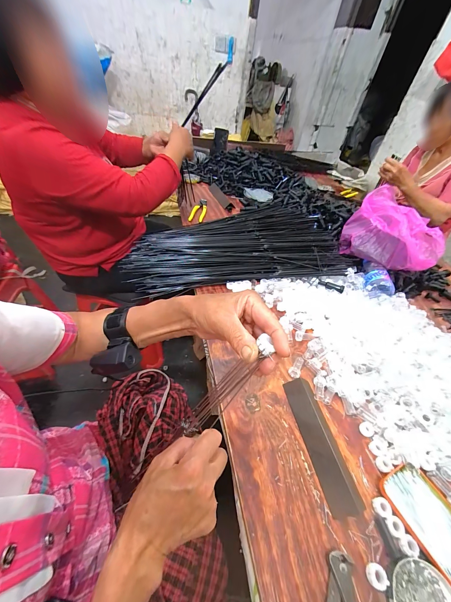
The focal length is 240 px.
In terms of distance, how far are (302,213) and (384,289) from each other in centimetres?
39.3

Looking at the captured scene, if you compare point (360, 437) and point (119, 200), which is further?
point (119, 200)

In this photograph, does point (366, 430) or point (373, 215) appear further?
point (373, 215)

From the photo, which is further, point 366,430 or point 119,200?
point 119,200

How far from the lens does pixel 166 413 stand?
1.697ft

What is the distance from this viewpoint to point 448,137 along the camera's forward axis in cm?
99.4

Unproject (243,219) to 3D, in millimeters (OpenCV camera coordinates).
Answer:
(62, -275, 798)

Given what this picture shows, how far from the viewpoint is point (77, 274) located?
79.4cm

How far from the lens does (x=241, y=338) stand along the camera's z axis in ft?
0.812

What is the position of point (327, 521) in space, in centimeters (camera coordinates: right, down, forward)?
(14.1, 30.4, 32.9)

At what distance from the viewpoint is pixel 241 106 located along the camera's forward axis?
7.066 feet

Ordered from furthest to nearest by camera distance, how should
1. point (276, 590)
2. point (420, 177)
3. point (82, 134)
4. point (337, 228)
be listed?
point (420, 177) → point (337, 228) → point (82, 134) → point (276, 590)

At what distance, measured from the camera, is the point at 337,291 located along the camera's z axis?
2.070 feet

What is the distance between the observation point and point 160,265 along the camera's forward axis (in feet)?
2.012

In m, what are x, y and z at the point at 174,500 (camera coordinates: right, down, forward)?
(-0.051, 0.200, 0.240)

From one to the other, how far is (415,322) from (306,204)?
0.589m

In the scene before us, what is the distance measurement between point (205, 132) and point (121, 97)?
0.712 m

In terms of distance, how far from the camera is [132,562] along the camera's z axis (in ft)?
0.712

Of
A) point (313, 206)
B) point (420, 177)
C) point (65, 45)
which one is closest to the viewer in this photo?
point (65, 45)

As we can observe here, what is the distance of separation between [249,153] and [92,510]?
4.298 feet

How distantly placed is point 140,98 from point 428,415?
2549 millimetres

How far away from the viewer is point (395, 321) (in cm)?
56.1

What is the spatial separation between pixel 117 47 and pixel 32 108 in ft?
6.223
